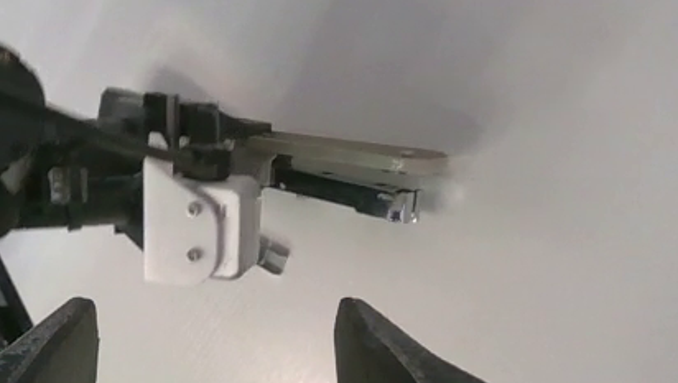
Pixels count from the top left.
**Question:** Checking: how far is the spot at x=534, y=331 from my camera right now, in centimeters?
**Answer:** around 34.8 centimeters

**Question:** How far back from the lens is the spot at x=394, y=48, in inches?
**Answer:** around 16.8 inches

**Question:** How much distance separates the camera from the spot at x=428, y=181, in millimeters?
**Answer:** around 395 millimeters

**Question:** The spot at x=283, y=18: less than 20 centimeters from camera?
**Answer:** nope

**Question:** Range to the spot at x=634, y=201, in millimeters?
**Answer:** around 336 millimeters

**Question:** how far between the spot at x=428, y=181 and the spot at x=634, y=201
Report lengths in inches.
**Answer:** around 4.0 inches

